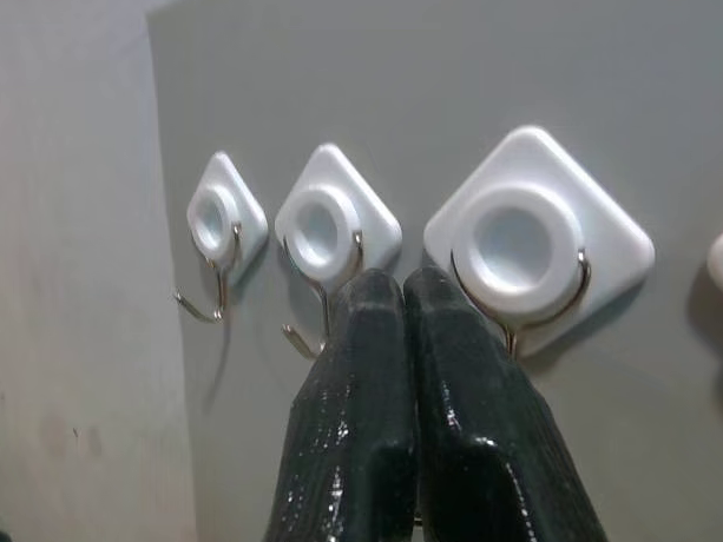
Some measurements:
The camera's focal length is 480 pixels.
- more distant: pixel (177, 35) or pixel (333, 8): Pixel (177, 35).
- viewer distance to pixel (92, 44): 267 mm.
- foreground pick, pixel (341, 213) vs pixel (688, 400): Pixel (688, 400).
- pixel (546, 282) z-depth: 106 mm.
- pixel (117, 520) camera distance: 345 mm.
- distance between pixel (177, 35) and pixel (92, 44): 97 mm.
